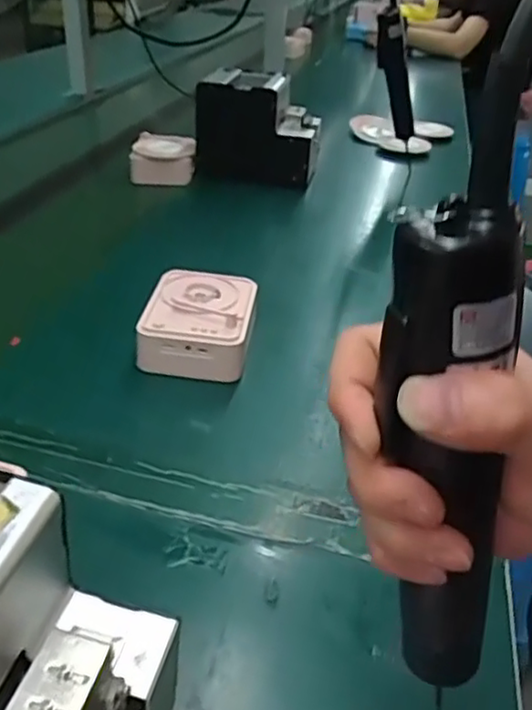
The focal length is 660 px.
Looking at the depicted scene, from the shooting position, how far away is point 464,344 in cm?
19.3

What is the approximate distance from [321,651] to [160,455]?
191 millimetres

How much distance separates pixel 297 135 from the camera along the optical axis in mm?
989

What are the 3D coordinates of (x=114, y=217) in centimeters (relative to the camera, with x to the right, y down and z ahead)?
(-23.2, -21.1, 100.7)

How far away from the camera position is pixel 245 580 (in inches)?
16.68

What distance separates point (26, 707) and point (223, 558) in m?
0.198

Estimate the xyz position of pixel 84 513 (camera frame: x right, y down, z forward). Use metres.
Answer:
(-0.125, 0.109, 0.461)

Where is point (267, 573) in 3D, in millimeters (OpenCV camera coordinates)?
(1, 140, 430)

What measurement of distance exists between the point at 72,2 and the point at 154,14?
0.964 meters

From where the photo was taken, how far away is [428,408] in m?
0.187

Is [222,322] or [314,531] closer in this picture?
[314,531]

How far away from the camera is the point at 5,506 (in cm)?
27.1

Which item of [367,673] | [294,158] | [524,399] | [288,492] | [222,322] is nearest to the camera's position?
[524,399]

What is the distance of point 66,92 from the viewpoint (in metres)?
1.489

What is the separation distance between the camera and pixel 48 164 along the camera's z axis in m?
1.360

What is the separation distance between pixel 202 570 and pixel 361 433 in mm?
248

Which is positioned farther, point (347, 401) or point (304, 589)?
point (304, 589)

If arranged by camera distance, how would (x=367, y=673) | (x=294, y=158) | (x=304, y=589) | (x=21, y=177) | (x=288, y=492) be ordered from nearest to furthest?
(x=367, y=673) < (x=304, y=589) < (x=288, y=492) < (x=294, y=158) < (x=21, y=177)

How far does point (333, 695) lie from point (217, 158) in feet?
2.666

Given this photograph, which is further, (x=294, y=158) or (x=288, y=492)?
(x=294, y=158)

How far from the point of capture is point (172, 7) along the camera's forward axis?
2492 millimetres

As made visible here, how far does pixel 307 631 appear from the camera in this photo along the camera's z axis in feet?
1.314

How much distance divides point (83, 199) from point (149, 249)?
0.122 m
